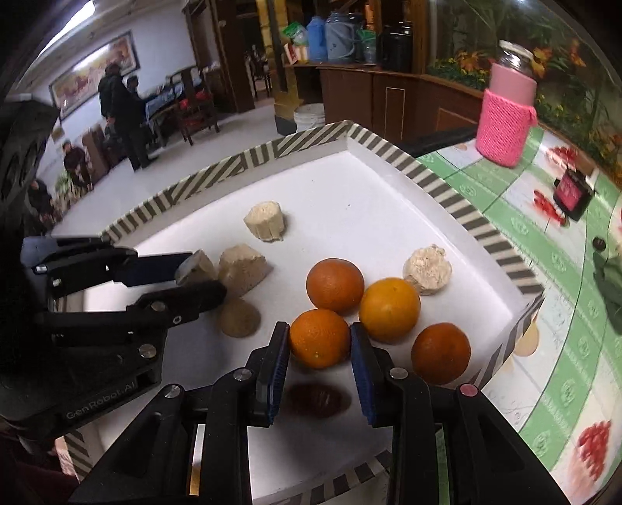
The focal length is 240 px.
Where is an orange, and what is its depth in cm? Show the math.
Position in the image: (389, 309)
Opposite edges: (364, 326), (416, 291)
Apparent size = √((416 − 364)² + (326 − 291)²) = 63 px
Physical size ≈ 3.1 cm
Depth = focal length × physical size / apparent size = 240 × 3.1 / 63 = 11.8 cm
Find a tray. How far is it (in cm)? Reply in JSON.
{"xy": [346, 193], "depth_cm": 19.2}
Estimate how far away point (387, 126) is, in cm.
114.1
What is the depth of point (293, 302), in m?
0.143
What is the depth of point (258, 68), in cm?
301.3
